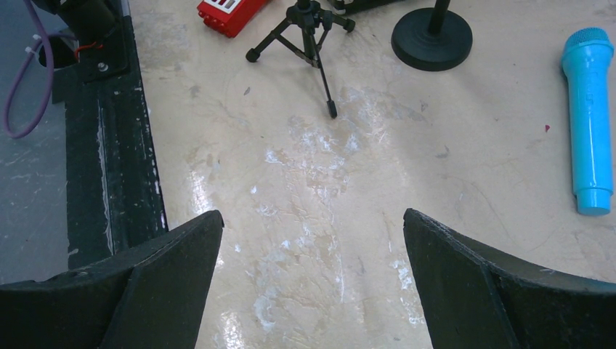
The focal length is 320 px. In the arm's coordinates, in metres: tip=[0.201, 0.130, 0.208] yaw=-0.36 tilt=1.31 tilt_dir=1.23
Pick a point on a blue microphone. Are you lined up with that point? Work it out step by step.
Blue microphone: at (589, 49)
Where the gripper would land if lowered vertically: (327, 297)
Error right in the image ≈ 0.318 m
Error up in the image ≈ 0.261 m
Image right, in the arm's axes = (cos(yaw), sin(yaw)) = (cos(-0.36), sin(-0.36)) = (0.936, -0.352)
Image up, in the arm's axes = (-sin(yaw), cos(yaw)) = (0.352, 0.936)
Move = error right · image right + error up · image up = 0.318 · (0.936, -0.352) + 0.261 · (0.352, 0.936) = (0.390, 0.132) m
Target = tip + move = (0.201, 0.130) + (0.390, 0.132) = (0.591, 0.262) m
Length of the move = √(0.390² + 0.132²) = 0.412 m
Lined up (within 0.02 m)? 0.412 ≥ 0.02, so no
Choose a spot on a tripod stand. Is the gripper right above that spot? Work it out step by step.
Tripod stand: at (306, 16)
Where the gripper would land if lowered vertically: (327, 297)
Error right in the image ≈ -0.013 m
Error up in the image ≈ 0.286 m
Image right, in the arm's axes = (cos(yaw), sin(yaw)) = (cos(-0.36), sin(-0.36)) = (0.936, -0.352)
Image up, in the arm's axes = (-sin(yaw), cos(yaw)) = (0.352, 0.936)
Move = error right · image right + error up · image up = -0.013 · (0.936, -0.352) + 0.286 · (0.352, 0.936) = (0.089, 0.272) m
Target = tip + move = (0.201, 0.130) + (0.089, 0.272) = (0.290, 0.402) m
Length of the move = √(0.089² + 0.272²) = 0.286 m
Lined up (within 0.02 m)? 0.286 ≥ 0.02, so no
